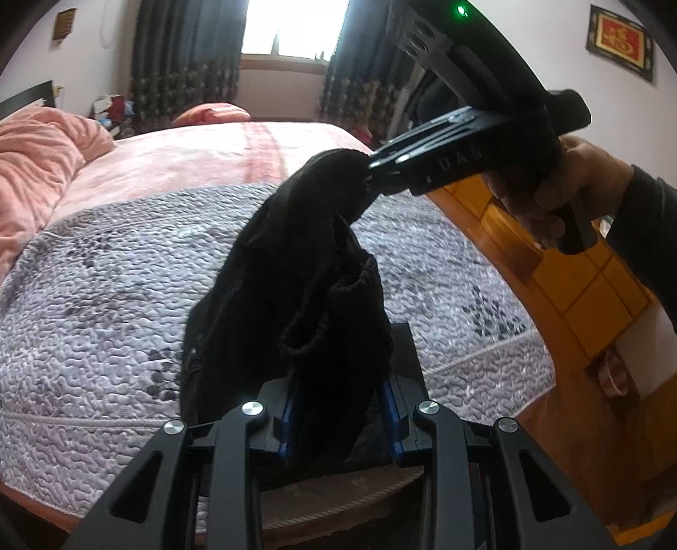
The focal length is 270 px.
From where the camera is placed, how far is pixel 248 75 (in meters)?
2.325

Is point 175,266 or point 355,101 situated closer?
point 175,266

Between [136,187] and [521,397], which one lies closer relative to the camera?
[521,397]

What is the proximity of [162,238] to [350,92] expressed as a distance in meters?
3.345

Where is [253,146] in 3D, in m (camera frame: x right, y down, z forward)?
(-0.376, -0.575, 1.047)

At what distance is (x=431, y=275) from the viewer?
611mm

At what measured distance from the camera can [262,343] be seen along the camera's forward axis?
128 millimetres

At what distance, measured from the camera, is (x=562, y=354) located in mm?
1236

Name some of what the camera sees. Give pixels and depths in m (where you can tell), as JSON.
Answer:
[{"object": "pink sheet", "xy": [236, 153], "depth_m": 0.958}, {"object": "grey quilted bedspread", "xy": [100, 297]}]

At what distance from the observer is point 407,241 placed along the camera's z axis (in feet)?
2.280

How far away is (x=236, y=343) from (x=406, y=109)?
3152mm

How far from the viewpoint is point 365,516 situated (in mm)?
264

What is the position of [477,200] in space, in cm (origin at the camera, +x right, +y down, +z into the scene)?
(123.5, -67.6, 208.9)

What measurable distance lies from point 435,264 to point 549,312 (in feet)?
5.158

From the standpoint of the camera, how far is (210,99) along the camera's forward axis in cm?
229.9

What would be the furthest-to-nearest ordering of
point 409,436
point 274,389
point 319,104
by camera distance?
1. point 319,104
2. point 274,389
3. point 409,436

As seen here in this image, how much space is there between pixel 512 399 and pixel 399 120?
12.406 feet

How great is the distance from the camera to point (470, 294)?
1.978ft
